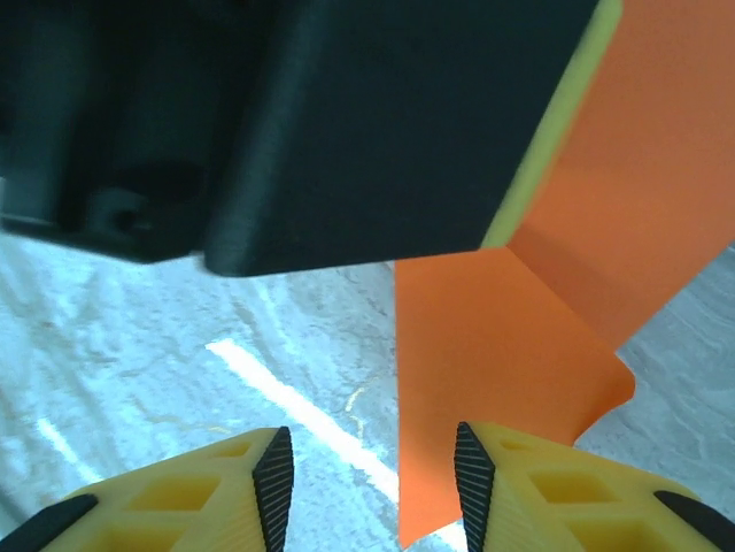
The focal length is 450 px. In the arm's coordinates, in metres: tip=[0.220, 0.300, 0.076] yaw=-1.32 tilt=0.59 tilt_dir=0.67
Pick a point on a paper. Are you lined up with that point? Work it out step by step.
Paper: pixel (494, 346)
Going straight down, the gripper lands at: (420, 397)
Gap right in the picture ≈ 0.025 m
Gap up in the picture ≈ 0.016 m
Picture right, in the arm's axes = (cos(yaw), sin(yaw)) = (cos(-1.32), sin(-1.32)) = (0.248, -0.969)
Picture up, in the arm's axes = (-sin(yaw), cos(yaw)) = (0.969, 0.248)
Move = gap right * picture right + gap up * picture up = 0.025 * (0.248, -0.969) + 0.016 * (0.969, 0.248) = (0.022, -0.020) m
Goal = tip + move = (0.220, 0.300) + (0.022, -0.020) = (0.242, 0.280) m
Length of the move = sqrt(0.022^2 + (-0.020)^2) = 0.030 m
Lined up (within 0.02 m)? 0.030 >= 0.02, so no
